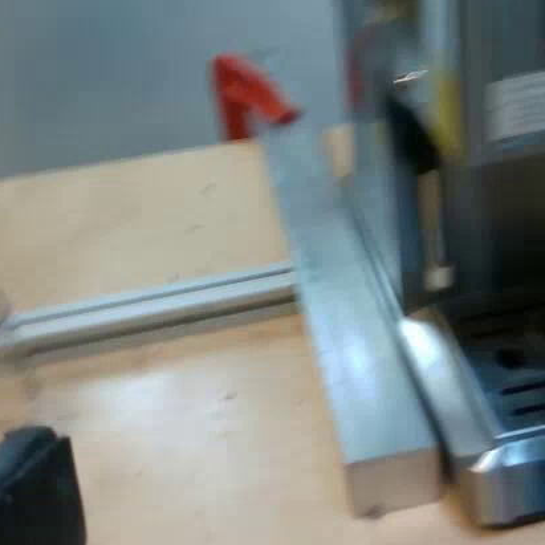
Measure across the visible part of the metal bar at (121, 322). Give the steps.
Actual size ≈ 3.3 cm
Edge pixels: (116, 295), (124, 337)
Size in pixels = √((124 - 116)² + (337 - 295)²) = 43 px
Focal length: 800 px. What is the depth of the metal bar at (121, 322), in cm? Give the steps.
Distance from the camera = focal length × actual size / size in pixels = 800 × 3.3 / 43 = 61.4 cm
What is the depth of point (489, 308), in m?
0.50
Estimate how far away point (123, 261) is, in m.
0.67
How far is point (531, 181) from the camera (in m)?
0.47
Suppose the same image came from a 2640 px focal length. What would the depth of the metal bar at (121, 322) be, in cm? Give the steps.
Distance from the camera = focal length × actual size / size in pixels = 2640 × 3.3 / 43 = 202.6 cm
